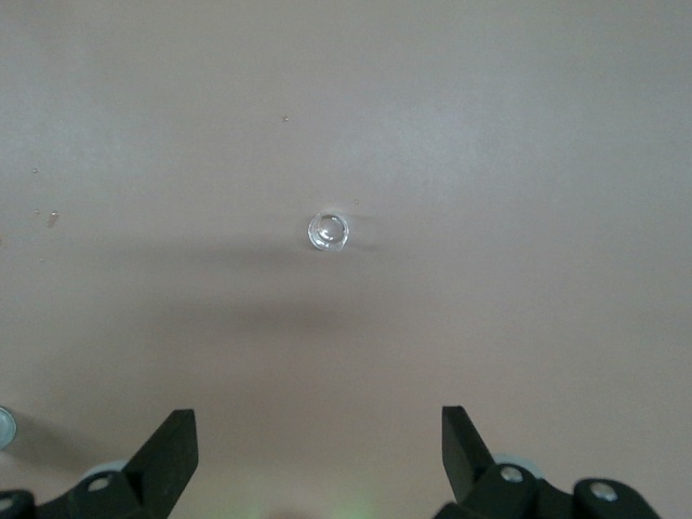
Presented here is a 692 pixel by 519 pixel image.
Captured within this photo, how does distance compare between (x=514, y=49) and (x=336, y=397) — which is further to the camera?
(x=336, y=397)

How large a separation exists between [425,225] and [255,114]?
0.280 m

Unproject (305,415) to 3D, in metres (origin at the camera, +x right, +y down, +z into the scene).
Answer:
(-0.067, 0.239, 0.646)

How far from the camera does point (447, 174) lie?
1.893 ft

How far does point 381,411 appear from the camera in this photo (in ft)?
2.100

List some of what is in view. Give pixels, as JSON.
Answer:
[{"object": "clear glass", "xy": [330, 230]}]

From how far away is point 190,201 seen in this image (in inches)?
23.41

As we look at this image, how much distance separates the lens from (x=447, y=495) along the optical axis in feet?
2.170

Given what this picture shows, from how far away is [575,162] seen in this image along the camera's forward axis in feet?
1.865

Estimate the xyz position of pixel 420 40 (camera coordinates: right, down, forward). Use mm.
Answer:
(94, -291, 548)

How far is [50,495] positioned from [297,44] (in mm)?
805

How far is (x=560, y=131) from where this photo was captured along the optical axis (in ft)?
1.844

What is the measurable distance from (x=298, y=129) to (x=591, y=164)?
0.404 m

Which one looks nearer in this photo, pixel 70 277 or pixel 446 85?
pixel 446 85

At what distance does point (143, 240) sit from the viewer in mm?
607

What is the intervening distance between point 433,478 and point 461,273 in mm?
333

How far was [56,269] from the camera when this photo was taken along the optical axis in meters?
0.618
